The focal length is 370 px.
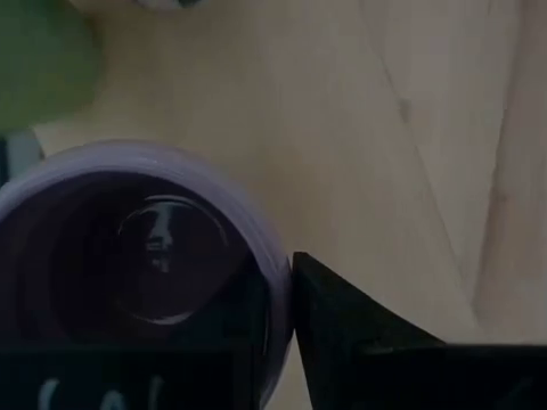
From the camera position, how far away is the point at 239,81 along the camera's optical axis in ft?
0.609

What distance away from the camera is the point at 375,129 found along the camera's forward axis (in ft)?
0.586

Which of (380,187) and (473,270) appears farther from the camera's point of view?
(473,270)

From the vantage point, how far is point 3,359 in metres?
0.032

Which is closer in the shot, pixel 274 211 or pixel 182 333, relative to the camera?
pixel 182 333

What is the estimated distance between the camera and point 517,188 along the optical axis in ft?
0.999

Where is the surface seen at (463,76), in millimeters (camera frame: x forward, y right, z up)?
(299, 149, 101)

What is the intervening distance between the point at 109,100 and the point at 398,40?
230 millimetres

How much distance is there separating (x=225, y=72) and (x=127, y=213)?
9.3 cm

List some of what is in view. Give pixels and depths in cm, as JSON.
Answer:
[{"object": "lilac mug", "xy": [121, 284], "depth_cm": 13.6}]

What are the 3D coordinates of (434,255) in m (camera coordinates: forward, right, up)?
(0.182, 0.077, -0.025)

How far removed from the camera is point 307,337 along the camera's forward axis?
8.6 cm

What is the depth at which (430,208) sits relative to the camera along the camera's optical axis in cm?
18.0

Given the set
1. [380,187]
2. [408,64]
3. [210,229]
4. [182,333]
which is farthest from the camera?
[408,64]

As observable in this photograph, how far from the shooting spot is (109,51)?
19.5 centimetres

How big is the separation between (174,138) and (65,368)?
0.174 m

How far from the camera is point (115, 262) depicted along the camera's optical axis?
0.444ft
